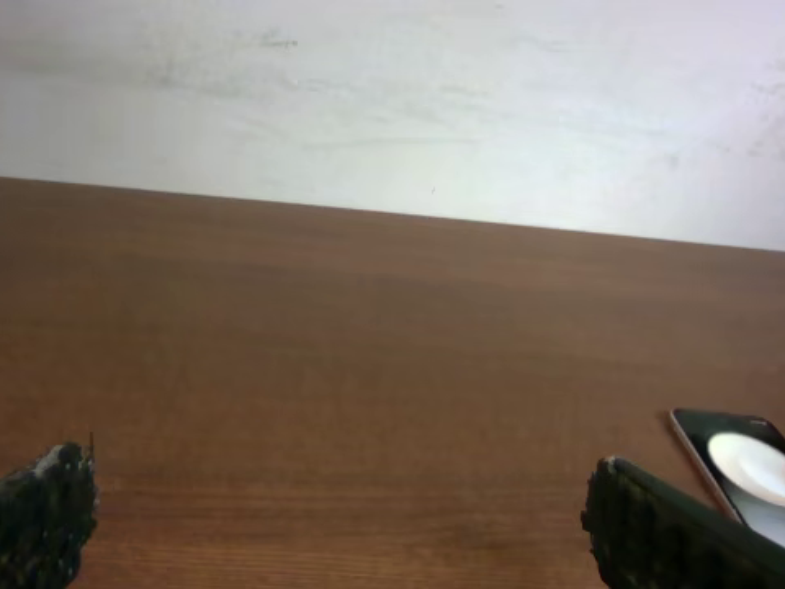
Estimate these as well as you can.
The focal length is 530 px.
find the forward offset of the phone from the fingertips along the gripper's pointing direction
16.3 cm
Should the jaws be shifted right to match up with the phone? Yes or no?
yes
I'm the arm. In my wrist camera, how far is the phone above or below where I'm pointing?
down 17.3 cm
